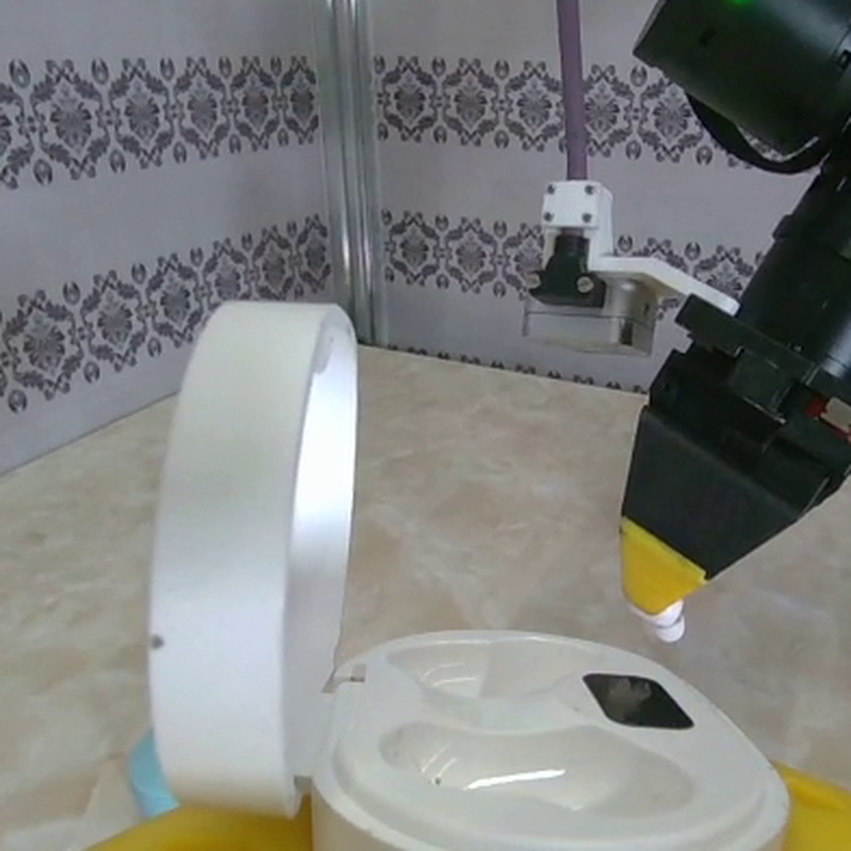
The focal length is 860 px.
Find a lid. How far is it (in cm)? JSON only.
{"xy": [256, 559], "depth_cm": 5.6}
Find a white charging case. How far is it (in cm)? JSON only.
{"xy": [535, 806], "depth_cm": 5.9}
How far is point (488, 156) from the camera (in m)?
0.751
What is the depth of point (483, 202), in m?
0.772
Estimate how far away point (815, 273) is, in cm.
25.5
